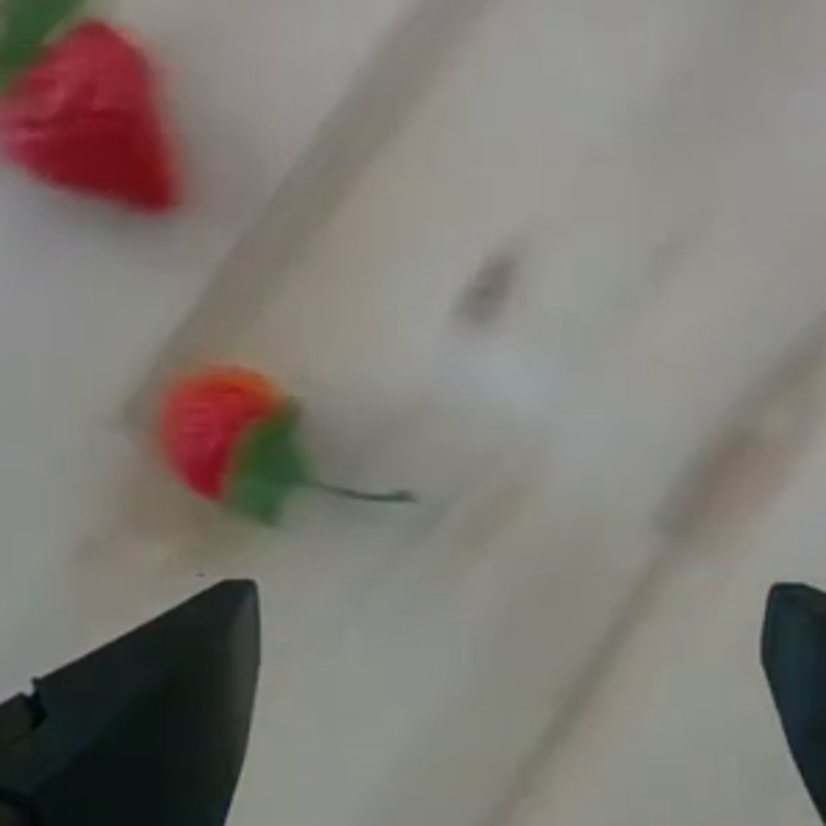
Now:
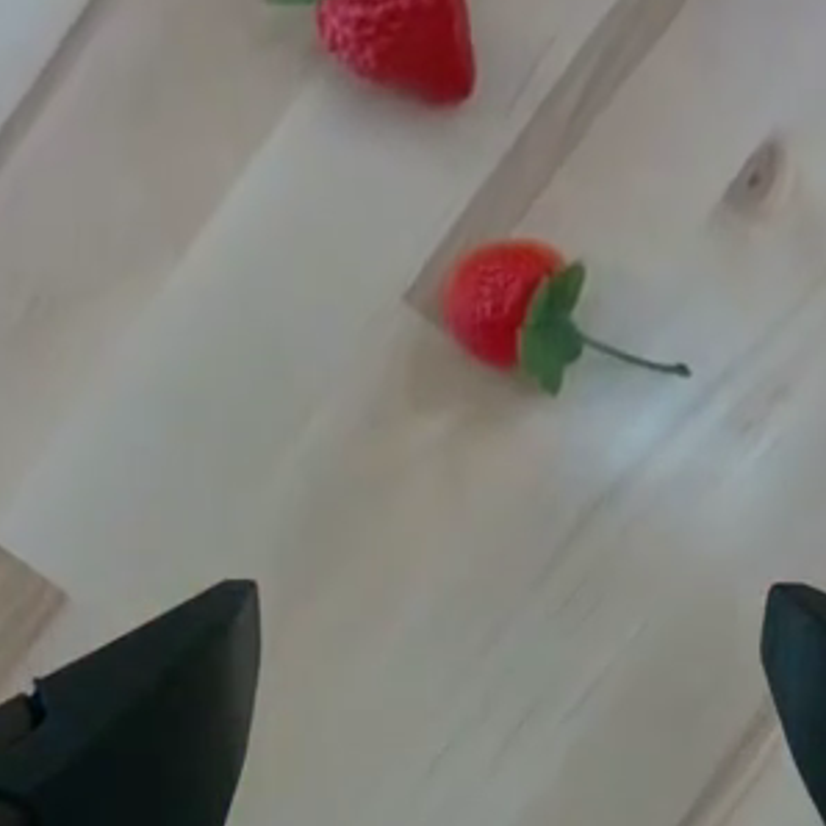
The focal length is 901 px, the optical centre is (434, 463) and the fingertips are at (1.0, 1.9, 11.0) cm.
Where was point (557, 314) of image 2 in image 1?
[274, 447]
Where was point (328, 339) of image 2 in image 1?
[33, 465]
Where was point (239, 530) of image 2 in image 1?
out of view
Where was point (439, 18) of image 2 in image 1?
[126, 136]
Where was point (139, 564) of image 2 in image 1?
out of view
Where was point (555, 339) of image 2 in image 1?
[273, 471]
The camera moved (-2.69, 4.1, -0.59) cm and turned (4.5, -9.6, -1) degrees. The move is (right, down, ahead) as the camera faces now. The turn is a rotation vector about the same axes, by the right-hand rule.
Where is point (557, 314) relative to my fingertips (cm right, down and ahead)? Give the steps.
Match in image 1: (274, 447)
Lens distortion: small
Corrected for the turn = (274, 447) rotated by (-4.5, 9.6, 1) degrees = (426, 516)
Shift in y = 516 - 314 = 202 px
Pixels from centre = 516 - 463 = 53 px
Depth = (focal length * move down - pixels from centre * move ahead) / shift = (901 * 4.1 - 53 * (-0.59)) / 202 = (3694.1 - (-31.27)) / 202 = 3725.37 / 202 = 18.4 cm
Right of the camera = (x - centre x) * depth / focal length = (557 - 434) * 18.4 / 901 = 2.5 cm
Down from the camera = (y - centre y) * depth / focal length = (314 - 463) * 18.4 / 901 = -3.0 cm
Offset = (right, down, depth) - fingertips = (2.5, -3.0, 18.4) - (1.0, 1.9, 11.0) = (1.5, -4.9, 7.4) cm
Between the fingers? no
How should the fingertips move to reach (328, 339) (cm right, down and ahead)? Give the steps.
Match in image 1: (33, 465)
Lens distortion: small
Corrected for the turn = (33, 465) rotated by (-4.5, 9.6, 1) degrees = (201, 529)
Shift in y = 529 - 339 = 190 px
Pixels from centre = 529 - 463 = 66 px
Depth = (focal length * move down - pixels from centre * move ahead) / shift = (901 * 4.1 - 66 * (-0.59)) / 190 = (3694.1 - (-38.94)) / 190 = 3733.04 / 190 = 19.6 cm
Right of the camera = (x - centre x) * depth / focal length = (328 - 434) * 19.6 / 901 = -2.3 cm
Down from the camera = (y - centre y) * depth / focal length = (339 - 463) * 19.6 / 901 = -2.7 cm
Offset = (right, down, depth) - fingertips = (-2.3, -2.7, 19.6) - (1.0, 1.9, 11.0) = (-3.3, -4.6, 8.6) cm
Between the fingers? no
